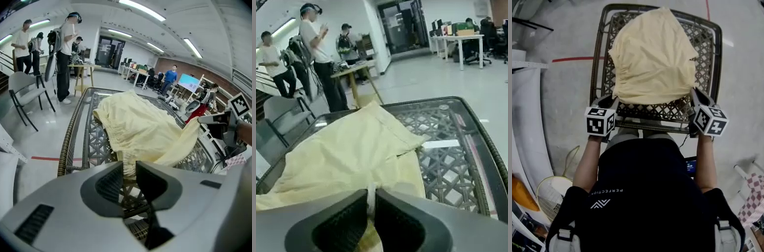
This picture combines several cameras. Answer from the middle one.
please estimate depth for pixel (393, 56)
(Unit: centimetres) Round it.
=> 552 centimetres
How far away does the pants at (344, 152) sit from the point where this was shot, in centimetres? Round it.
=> 31 centimetres
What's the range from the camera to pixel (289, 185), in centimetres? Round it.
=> 25 centimetres
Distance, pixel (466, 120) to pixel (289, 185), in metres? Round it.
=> 0.48 metres
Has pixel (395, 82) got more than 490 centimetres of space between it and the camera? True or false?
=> false
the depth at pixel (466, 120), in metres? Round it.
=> 0.32 metres
